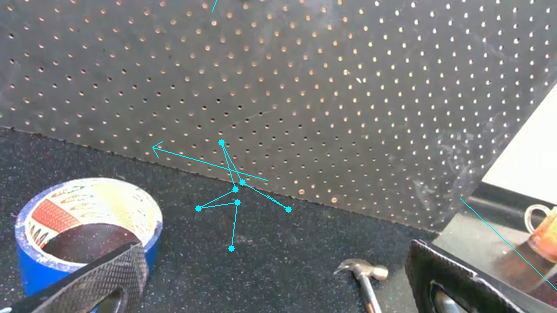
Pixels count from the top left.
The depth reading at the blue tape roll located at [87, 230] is 247 mm.
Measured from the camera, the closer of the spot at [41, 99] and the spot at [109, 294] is the spot at [109, 294].
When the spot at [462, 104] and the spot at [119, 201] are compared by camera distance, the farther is the spot at [462, 104].
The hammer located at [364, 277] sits 302 mm from the camera.
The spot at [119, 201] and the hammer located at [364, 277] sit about 252 mm from each other.
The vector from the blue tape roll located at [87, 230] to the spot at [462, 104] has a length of 432 mm.
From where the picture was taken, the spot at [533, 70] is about 340 mm away.
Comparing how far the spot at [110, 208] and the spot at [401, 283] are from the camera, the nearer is the spot at [110, 208].
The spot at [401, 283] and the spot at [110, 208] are 322 mm apart.
